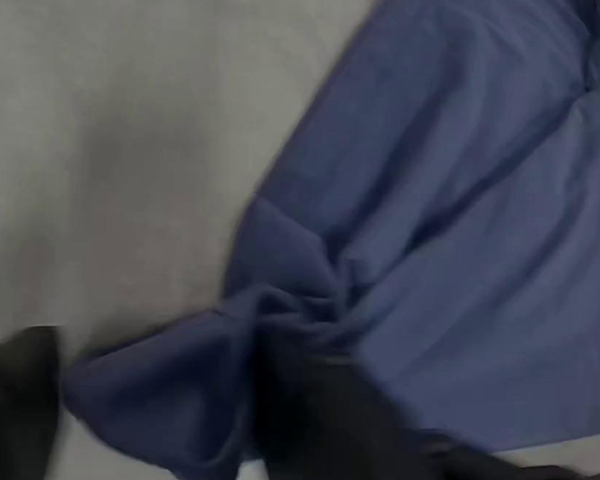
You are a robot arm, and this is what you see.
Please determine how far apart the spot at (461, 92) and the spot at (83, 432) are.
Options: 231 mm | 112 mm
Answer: 231 mm
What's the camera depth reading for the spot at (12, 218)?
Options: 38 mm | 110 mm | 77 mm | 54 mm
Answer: 110 mm
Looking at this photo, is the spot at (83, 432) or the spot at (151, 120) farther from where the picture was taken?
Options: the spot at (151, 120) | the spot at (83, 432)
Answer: the spot at (151, 120)
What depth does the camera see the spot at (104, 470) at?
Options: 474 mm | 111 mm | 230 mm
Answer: 111 mm
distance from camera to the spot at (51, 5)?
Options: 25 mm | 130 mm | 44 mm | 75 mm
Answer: 130 mm
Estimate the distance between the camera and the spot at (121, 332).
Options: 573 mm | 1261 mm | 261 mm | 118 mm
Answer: 118 mm
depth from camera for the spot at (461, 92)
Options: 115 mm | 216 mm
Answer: 216 mm
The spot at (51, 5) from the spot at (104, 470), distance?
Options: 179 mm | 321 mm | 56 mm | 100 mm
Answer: 179 mm
